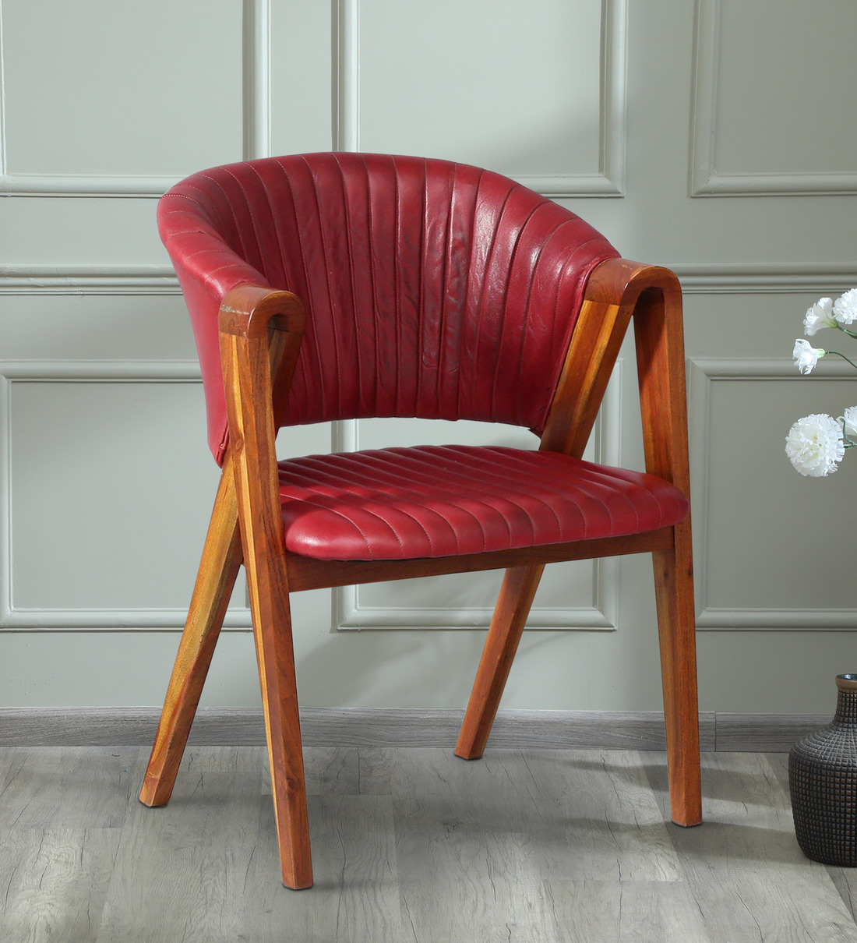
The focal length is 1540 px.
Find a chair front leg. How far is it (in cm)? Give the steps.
Position in the image: (268, 548)
Opposite edges: (249, 288), (296, 888)
Size in the image = sqrt((296 - 249)**2 + (888 - 288)**2) = 602 px
True size ~ 64.5 cm
Depth = focal length * true size / size in the image = 1540 * 64.5 / 602 = 165.0 cm
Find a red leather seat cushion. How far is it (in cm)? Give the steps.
Position in the image: (461, 502)
Opposite edges: (283, 504), (685, 499)
Size in the image = sqrt((685 - 283)**2 + (504 - 499)**2) = 402 px
True size ~ 44.7 cm
Depth = focal length * true size / size in the image = 1540 * 44.7 / 402 = 171.2 cm
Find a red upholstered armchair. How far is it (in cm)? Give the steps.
Position in the image: (429, 351)
Opposite edges: (355, 158), (480, 753)
Size in the image = sqrt((480 - 355)**2 + (753 - 158)**2) = 608 px
True size ~ 74.1 cm
Depth = focal length * true size / size in the image = 1540 * 74.1 / 608 = 187.7 cm
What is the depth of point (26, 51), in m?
2.104
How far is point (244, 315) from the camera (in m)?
1.613
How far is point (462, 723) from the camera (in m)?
2.188
